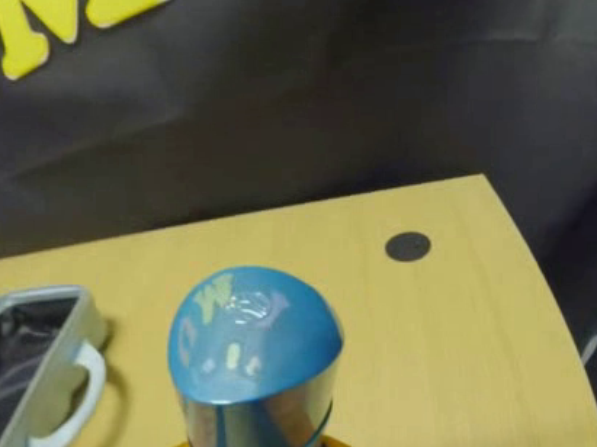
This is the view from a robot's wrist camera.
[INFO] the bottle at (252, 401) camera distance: 0.078m
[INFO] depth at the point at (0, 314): 0.582m
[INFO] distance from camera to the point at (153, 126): 0.707m
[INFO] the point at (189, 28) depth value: 0.619m
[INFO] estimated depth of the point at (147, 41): 0.633m
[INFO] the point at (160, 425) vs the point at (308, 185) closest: The point at (160, 425)
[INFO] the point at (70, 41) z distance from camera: 0.624m
